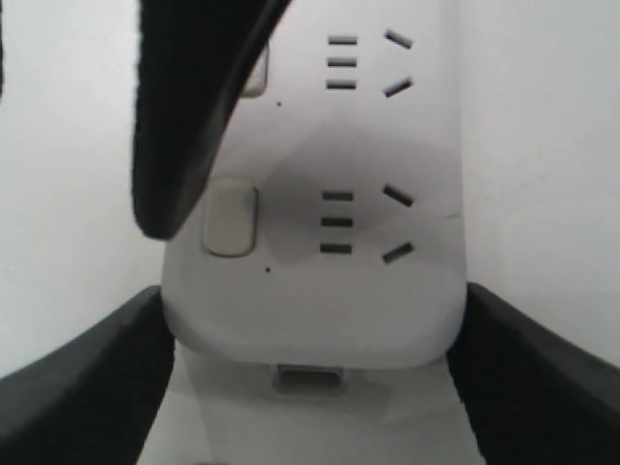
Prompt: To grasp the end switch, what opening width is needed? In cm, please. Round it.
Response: Around 1 cm.

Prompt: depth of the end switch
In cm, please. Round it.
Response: Around 10 cm.

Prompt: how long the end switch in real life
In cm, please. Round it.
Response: Around 2 cm.

